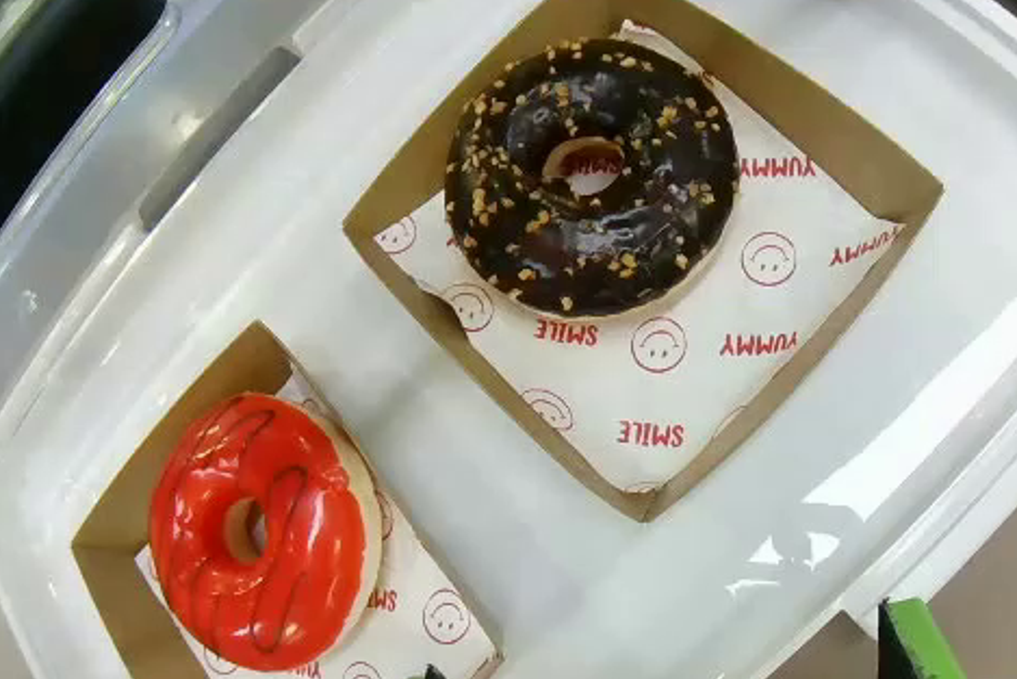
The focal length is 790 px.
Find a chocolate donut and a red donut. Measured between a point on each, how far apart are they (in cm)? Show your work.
Chocolate donut: at (573, 254), depth ~ 22.8 cm
Red donut: at (269, 610), depth ~ 23.8 cm
Difference in the image plane ~ 15.0 cm
Depth difference = 23.8 - 22.8 = 1.0 cm
Distance = sqrt(difference in the image plane**2 + depth difference**2) = sqrt(15.0**2 + 1.0**2) = 15.0 cm
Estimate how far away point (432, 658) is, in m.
0.251
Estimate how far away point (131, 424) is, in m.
0.297
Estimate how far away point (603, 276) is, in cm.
22.8
